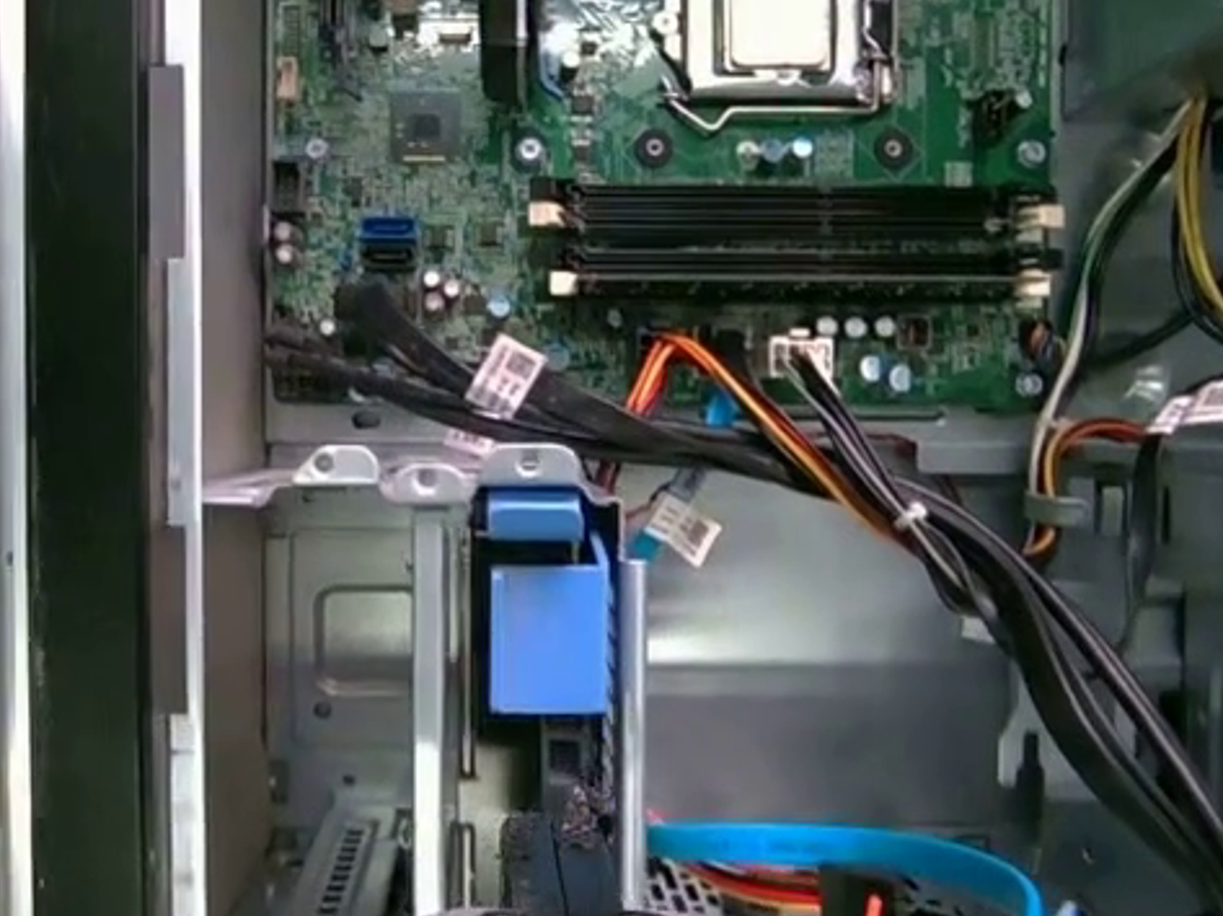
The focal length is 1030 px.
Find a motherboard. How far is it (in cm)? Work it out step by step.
Location: (621, 84)
Endpoints: (275, 119), (1051, 119)
Span in pixels = 1051 - 275 = 776 px
True span: about 24.3 cm
Distance = focal length * true span / span in pixels = 1030 * 24.3 / 776 = 32.3 cm
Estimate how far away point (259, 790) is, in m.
0.316
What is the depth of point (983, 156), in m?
0.317
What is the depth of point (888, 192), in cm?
31.2
